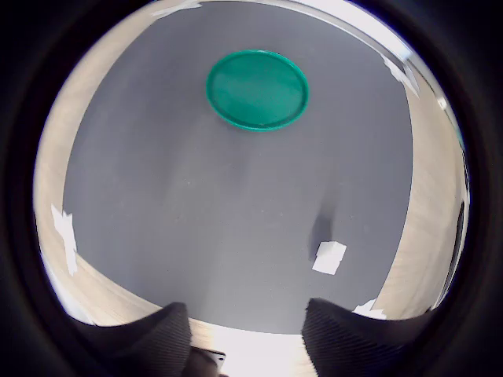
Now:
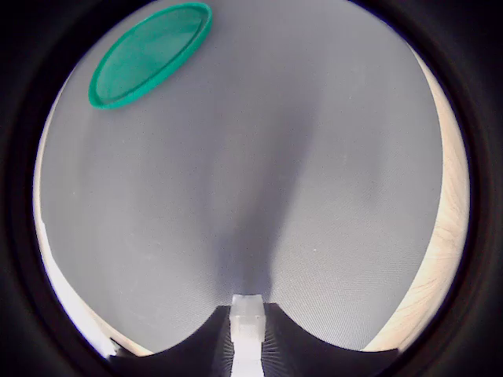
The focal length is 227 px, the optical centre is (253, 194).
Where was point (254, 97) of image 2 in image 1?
[329, 148]
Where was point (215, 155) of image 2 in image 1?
[314, 174]
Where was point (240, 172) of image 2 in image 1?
[324, 182]
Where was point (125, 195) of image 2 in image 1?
[259, 190]
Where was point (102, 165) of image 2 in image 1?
[235, 168]
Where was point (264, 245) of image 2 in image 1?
[331, 216]
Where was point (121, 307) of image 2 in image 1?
[218, 281]
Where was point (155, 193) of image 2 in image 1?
[282, 189]
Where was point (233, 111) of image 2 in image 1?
[321, 154]
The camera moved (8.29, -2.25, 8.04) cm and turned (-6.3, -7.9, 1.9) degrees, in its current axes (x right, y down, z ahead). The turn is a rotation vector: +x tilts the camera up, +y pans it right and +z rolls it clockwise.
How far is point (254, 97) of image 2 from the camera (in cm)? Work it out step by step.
Same point in image 1: (329, 148)
Lens distortion: too large to triangulate
Estimated depth ≈ 7.5 cm
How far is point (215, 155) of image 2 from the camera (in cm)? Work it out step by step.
Same point in image 1: (314, 174)
Lens distortion: small
Corrected for the turn = (314, 174) rotated by (6.3, 7.9, -1.9) degrees = (349, 144)
Parallax in x = 349 - 215 = 134 px
Pixels from centre = 349 - 253 = 96 px
Depth = (focal length * move right - pixels from centre * move ahead) / parallax = (227 * 8.29 - 96 * 8.04) / 134 = (1881.83 - 771.84) / 134 = 1109.99 / 134 = 8.3 cm
